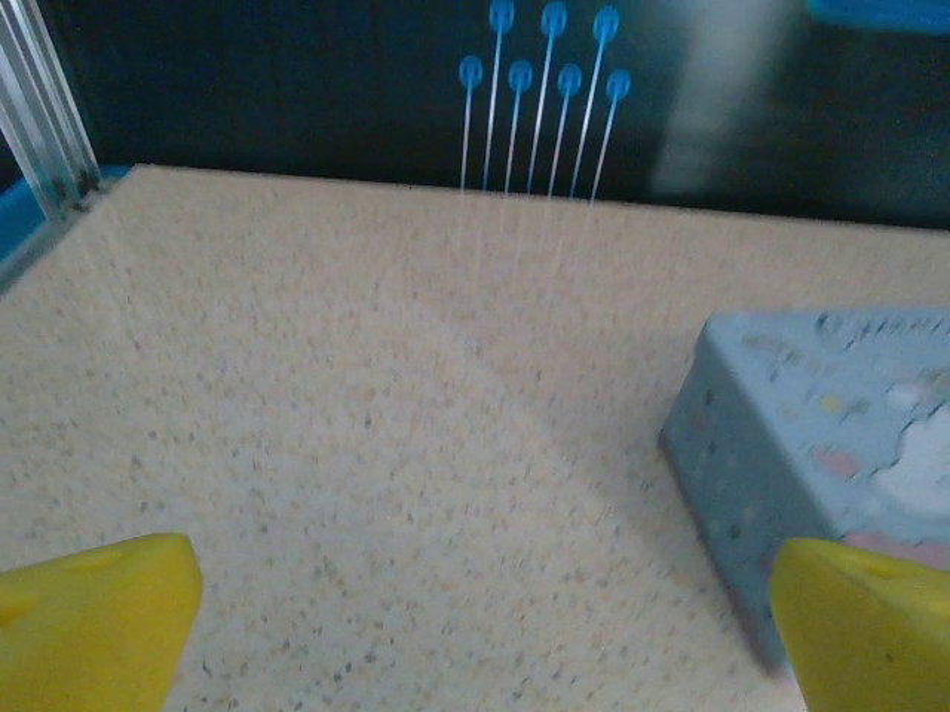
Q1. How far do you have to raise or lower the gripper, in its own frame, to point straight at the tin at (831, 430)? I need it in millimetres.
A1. 42mm down.

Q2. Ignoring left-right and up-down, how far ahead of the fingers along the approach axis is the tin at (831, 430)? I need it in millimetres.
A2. 101mm.

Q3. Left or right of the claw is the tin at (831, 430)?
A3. Right.

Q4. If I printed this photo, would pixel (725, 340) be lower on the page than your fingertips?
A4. No.

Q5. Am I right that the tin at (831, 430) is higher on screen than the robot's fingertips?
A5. Yes.

